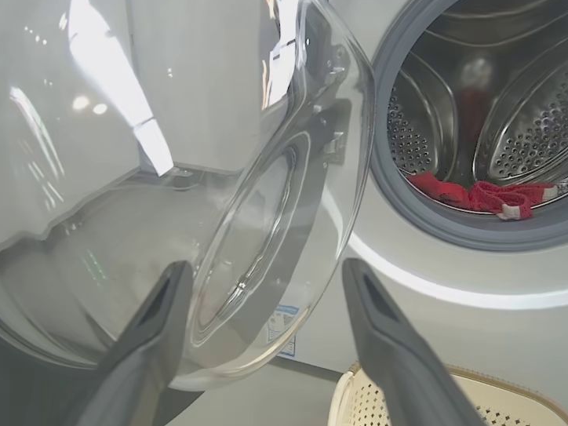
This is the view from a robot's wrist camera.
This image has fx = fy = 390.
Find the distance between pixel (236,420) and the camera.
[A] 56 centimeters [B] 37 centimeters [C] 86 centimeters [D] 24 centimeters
A

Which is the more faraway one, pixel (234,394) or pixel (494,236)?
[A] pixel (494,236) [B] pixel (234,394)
B

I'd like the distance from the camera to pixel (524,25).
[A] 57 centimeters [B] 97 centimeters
A

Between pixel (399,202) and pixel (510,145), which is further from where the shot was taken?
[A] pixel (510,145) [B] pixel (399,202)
A

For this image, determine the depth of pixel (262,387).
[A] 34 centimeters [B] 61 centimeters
B

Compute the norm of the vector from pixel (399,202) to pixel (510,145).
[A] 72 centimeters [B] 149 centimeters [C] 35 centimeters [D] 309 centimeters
C

